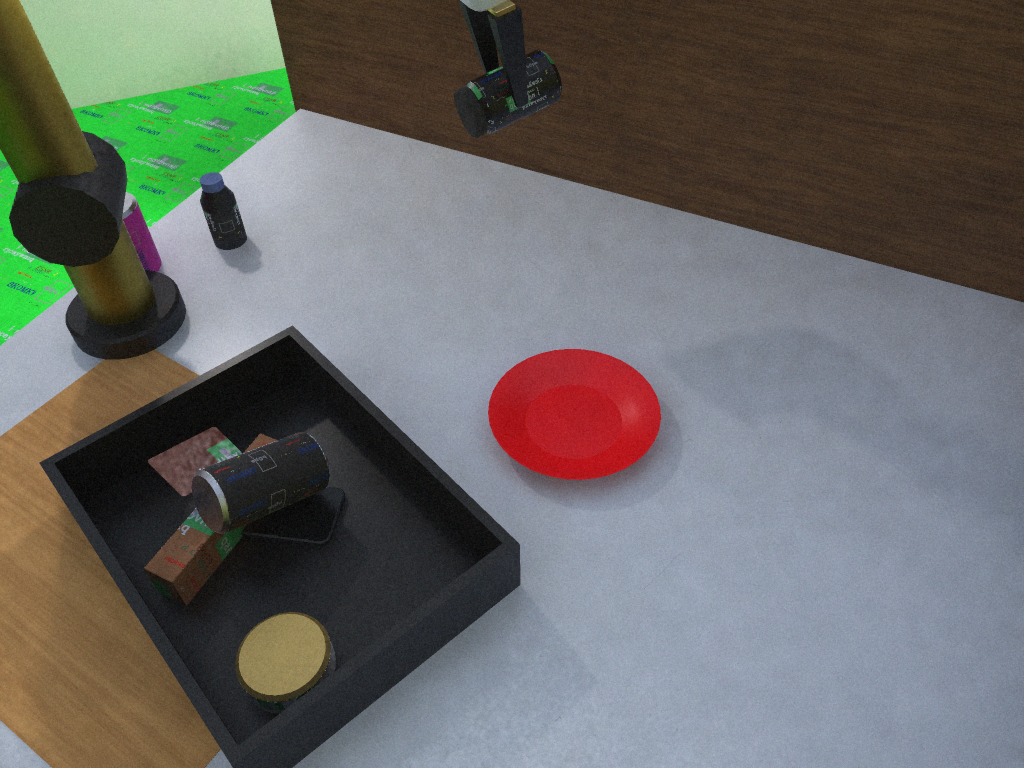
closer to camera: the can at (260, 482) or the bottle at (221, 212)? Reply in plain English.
The can is nearer.
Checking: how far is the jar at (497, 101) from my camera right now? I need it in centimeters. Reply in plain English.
The camera is 97 cm from the jar at (497, 101).
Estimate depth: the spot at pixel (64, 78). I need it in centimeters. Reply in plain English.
Depth: 273 cm.
